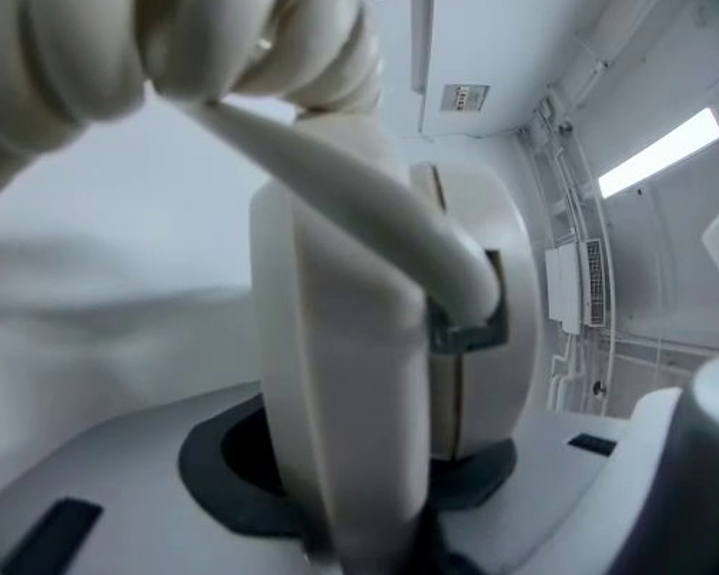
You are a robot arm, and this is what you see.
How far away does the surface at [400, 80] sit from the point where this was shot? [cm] 160.4 cm.
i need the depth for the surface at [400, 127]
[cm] 229.3 cm.
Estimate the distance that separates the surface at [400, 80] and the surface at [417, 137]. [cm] 88.8 cm.
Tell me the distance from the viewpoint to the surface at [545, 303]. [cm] 222.9 cm.
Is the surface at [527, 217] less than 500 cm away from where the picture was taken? Yes.
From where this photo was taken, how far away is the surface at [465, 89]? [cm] 161.4 cm.
